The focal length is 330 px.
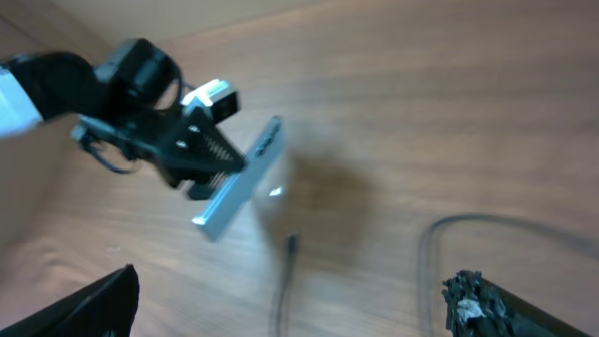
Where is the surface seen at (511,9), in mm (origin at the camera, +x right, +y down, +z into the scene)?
(281, -211, 429)

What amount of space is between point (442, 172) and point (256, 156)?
0.218 meters

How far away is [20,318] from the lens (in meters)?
0.656

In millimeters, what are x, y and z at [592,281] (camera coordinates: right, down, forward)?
(255, 98, 285)

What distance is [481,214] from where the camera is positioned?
0.346m

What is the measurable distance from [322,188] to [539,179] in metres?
0.245

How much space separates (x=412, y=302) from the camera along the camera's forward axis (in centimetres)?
34.1

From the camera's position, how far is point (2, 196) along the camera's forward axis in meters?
0.786

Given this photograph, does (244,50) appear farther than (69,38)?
No

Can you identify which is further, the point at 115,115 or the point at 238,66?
the point at 238,66

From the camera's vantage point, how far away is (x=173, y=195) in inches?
23.19

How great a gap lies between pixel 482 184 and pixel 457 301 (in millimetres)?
307

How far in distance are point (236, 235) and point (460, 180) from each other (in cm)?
31.2

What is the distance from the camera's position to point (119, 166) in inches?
27.90

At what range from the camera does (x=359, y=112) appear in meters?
0.474

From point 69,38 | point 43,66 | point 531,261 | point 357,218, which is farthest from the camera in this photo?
point 69,38

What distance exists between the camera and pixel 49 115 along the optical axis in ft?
0.977
